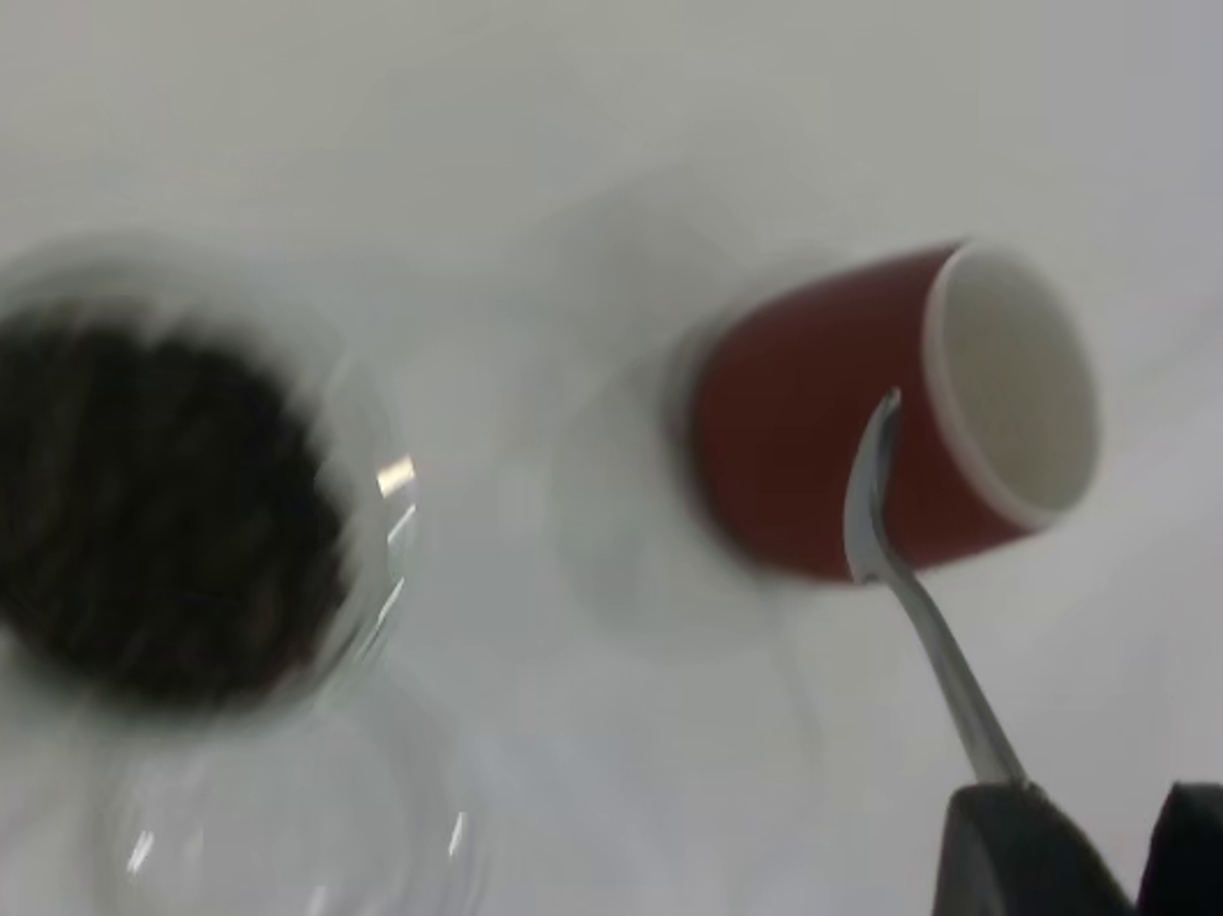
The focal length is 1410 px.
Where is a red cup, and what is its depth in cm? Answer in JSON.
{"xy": [958, 328], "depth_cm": 37.9}
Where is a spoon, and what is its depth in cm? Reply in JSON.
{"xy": [866, 543], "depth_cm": 38.3}
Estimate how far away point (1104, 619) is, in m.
0.56
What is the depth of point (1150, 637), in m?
0.58
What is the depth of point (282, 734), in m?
0.32
